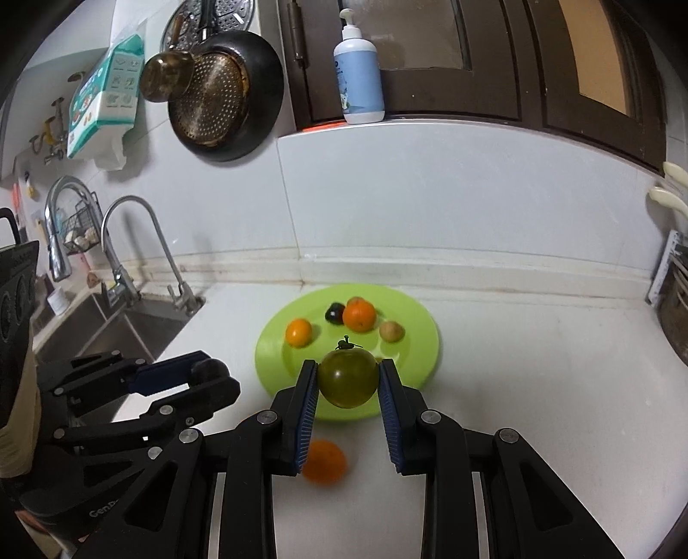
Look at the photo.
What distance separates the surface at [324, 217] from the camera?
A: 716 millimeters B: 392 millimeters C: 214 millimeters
B
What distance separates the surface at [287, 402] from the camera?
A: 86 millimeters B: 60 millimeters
A
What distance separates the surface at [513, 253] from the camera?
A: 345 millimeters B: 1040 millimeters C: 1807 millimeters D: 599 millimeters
A
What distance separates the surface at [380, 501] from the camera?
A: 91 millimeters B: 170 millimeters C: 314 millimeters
B
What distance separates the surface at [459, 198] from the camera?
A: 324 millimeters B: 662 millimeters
A
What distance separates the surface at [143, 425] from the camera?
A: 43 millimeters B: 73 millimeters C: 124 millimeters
B
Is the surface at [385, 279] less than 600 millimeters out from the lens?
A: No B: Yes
B
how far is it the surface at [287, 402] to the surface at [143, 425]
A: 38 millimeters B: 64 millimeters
B
